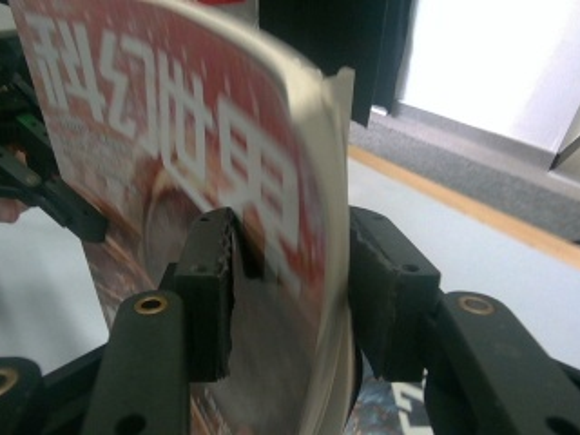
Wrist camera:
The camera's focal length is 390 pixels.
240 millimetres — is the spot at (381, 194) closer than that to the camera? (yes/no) No.
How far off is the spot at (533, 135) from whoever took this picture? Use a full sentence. Measured from the camera, the spot at (533, 135) is 1655 millimetres away.
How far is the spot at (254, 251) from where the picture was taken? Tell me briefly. The spot at (254, 251) sits 99 millimetres from the camera.
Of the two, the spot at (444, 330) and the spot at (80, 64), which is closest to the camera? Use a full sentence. Of the spot at (444, 330) and the spot at (80, 64), the shallower in depth is the spot at (444, 330).
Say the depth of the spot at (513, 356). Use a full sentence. By my estimate, the spot at (513, 356) is 61 millimetres from the camera.
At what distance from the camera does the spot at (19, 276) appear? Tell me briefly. The depth of the spot at (19, 276) is 400 millimetres.
